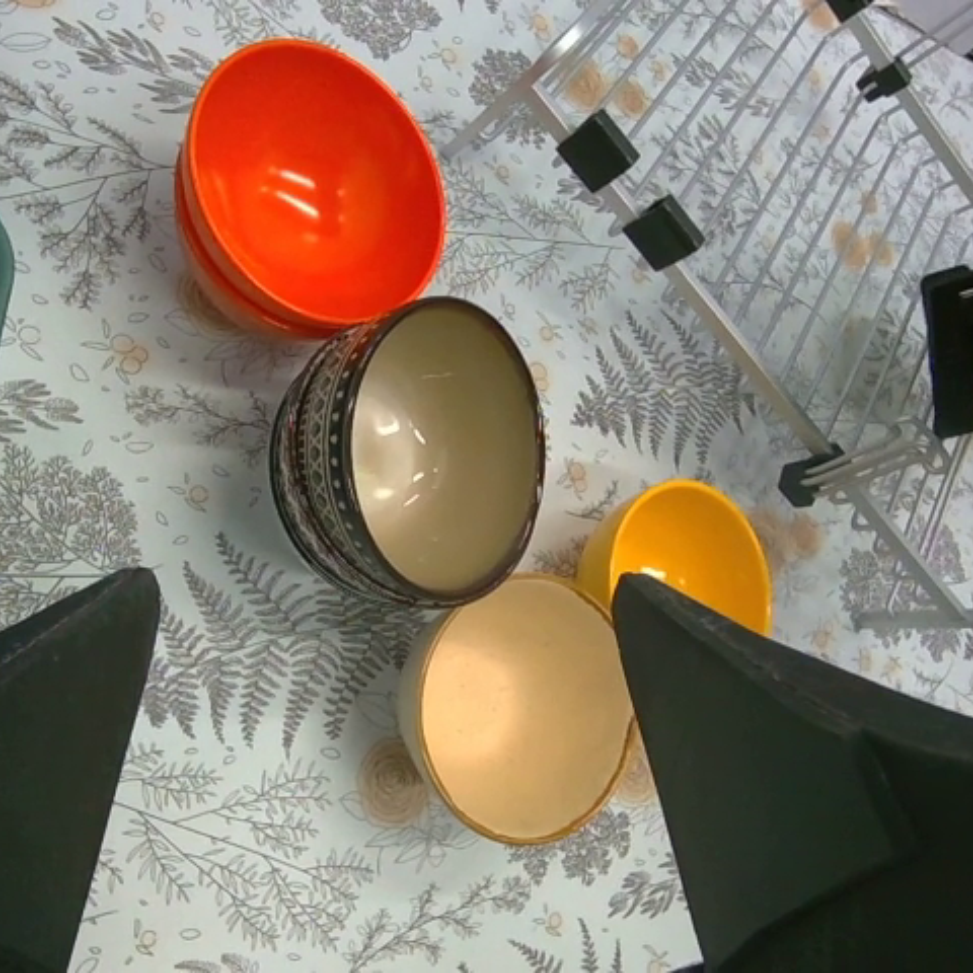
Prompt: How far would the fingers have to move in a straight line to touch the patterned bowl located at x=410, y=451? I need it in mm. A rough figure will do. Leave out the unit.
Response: 195

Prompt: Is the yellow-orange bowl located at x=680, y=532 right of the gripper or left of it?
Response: right

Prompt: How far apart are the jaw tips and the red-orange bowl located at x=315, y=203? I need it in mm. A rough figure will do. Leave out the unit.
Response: 234

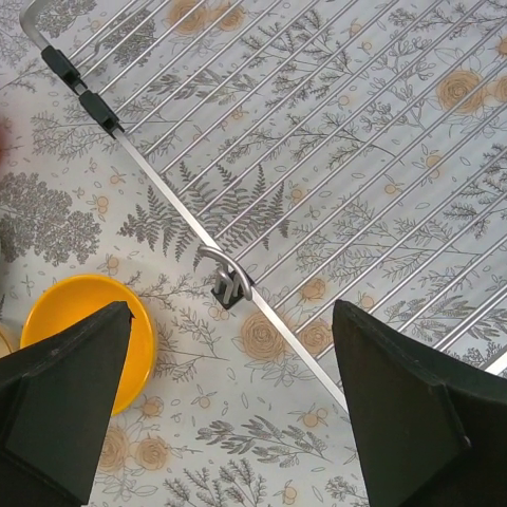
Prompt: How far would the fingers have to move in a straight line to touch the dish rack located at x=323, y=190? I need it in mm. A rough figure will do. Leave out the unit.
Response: 235

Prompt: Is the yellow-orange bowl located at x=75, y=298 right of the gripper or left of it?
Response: left

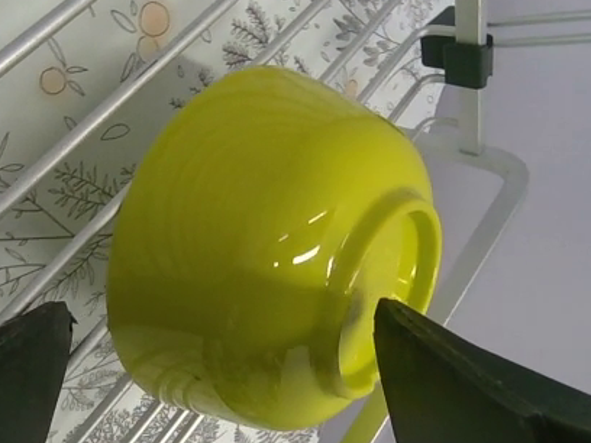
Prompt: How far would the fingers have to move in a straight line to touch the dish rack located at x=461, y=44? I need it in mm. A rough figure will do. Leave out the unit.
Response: 151

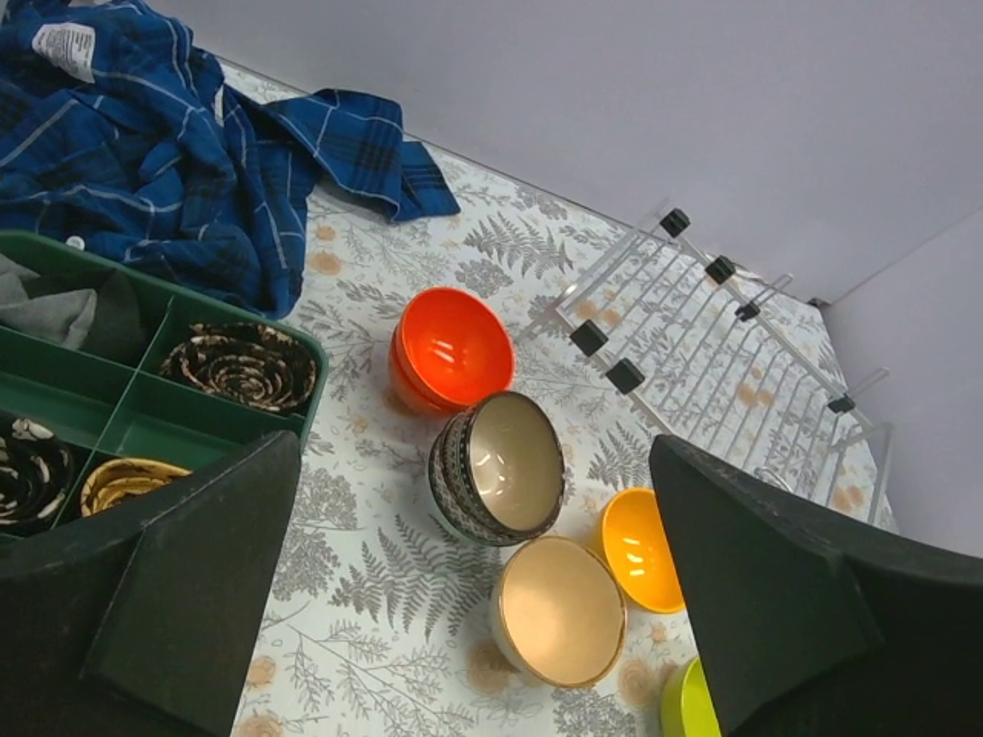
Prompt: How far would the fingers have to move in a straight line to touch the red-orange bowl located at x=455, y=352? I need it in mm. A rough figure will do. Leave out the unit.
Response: 397

